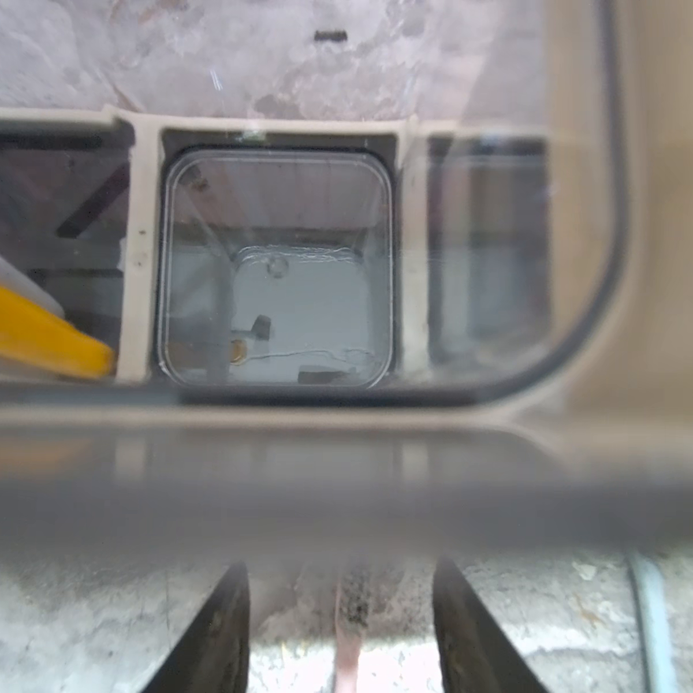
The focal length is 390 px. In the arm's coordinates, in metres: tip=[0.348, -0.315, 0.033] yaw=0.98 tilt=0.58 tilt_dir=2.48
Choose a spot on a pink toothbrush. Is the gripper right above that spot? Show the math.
Pink toothbrush: at (346, 651)
Going straight down, the gripper lands at: (337, 543)
Offset right in the picture ≈ 0.003 m
Offset up in the picture ≈ -0.027 m
Picture right, in the arm's axes = (cos(yaw), sin(yaw)) = (cos(0.98), sin(0.98)) = (0.557, 0.830)
Picture up, in the arm's axes = (-sin(yaw), cos(yaw)) = (-0.830, 0.557)
Move = offset right × picture right + offset up × picture up = 0.003 × (0.557, 0.830) + (-0.027) × (-0.830, 0.557) = (0.024, -0.013) m
Target = tip + move = (0.348, -0.315) + (0.024, -0.013) = (0.372, -0.328) m
Distance to move = √(0.024² + (-0.013)²) = 0.027 m
Lined up (within 0.02 m)? 0.027 ≥ 0.02, so no
